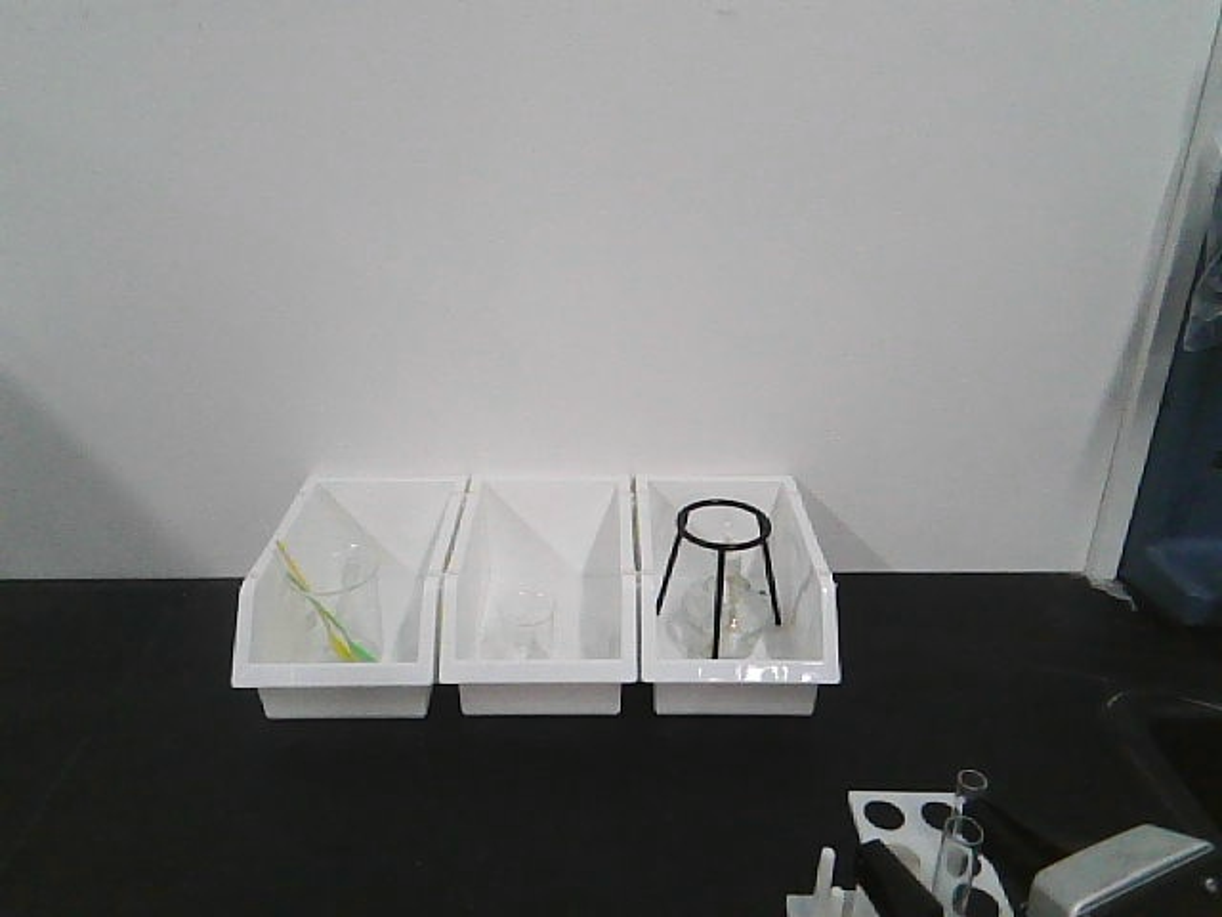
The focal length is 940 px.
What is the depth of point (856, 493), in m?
0.921
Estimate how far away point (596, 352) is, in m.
0.866
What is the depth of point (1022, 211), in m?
0.818
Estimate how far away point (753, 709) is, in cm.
76.3
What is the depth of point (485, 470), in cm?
91.0
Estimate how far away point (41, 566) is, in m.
0.948
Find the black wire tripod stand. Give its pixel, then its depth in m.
(718, 547), 0.923 m
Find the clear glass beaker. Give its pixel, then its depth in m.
(342, 574), 0.922 m
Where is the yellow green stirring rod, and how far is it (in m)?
(346, 648), 0.832 m
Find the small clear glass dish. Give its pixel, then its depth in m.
(533, 597), 0.922 m
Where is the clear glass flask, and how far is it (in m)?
(745, 595), 0.826 m
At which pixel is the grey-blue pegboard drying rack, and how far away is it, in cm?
(1173, 556), 90.1 cm
